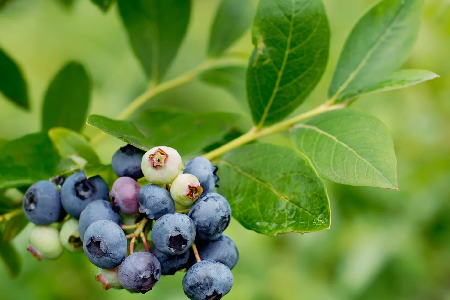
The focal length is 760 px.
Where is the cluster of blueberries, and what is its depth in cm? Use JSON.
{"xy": [140, 202], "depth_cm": 22.0}
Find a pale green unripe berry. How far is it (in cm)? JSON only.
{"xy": [161, 165], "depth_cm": 21.8}
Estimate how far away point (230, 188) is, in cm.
24.4
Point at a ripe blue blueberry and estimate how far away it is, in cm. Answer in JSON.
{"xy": [207, 281], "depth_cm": 21.8}
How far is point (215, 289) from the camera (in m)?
0.22
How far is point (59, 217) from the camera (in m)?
0.24
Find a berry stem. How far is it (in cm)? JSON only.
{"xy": [270, 130], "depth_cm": 26.1}
